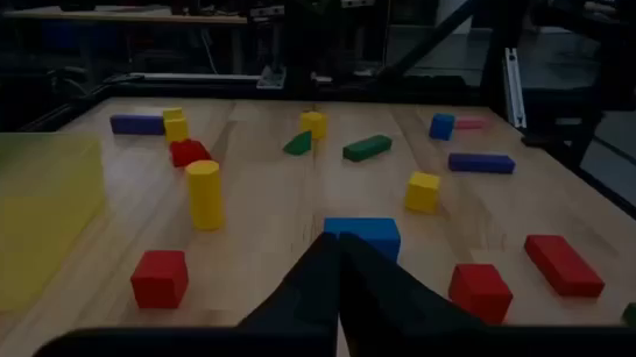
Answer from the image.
From the lens, the surface at (21, 233) is about 25 cm away.
From where the picture was taken, the surface at (458, 21) is about 67 cm away.
The surface at (497, 157) sits 49 cm from the camera.
The surface at (313, 248) lies at a distance from the surface at (458, 21) of about 69 cm.
The straight-line distance between the surface at (457, 28) and the surface at (497, 157) is 30 cm.
